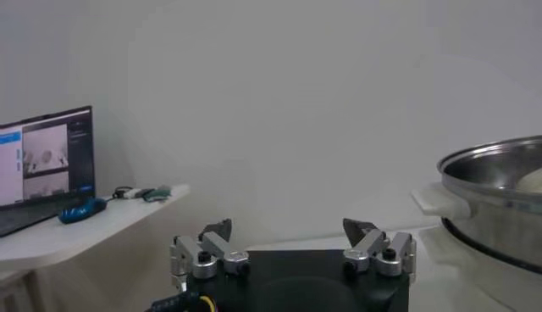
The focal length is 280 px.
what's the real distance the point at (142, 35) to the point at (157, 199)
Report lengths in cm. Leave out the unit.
48.9
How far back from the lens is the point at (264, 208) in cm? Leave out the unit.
76.7
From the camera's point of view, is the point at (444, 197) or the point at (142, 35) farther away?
point at (142, 35)
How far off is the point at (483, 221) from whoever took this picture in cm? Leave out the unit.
28.0
